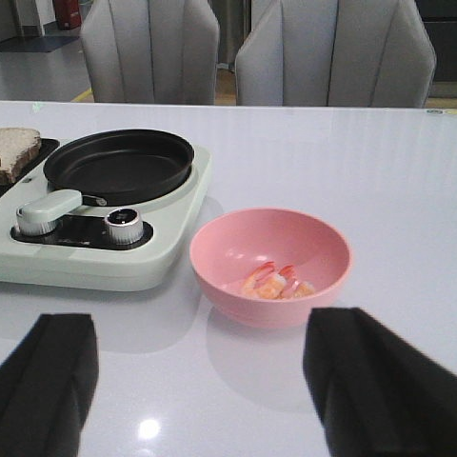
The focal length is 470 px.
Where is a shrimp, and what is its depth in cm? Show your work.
Location: (265, 283)
Edges: (246, 278), (287, 281)
Span in pixels = sqrt((287 - 246)^2 + (281 - 278)^2) = 41 px
True span: about 3.9 cm
Distance from the camera = focal length * true span / span in pixels = 470 * 3.9 / 41 = 44.7 cm
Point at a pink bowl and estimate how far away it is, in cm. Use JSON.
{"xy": [246, 238], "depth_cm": 44.1}
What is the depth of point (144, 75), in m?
1.78
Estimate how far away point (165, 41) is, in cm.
172.3
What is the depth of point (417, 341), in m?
0.38
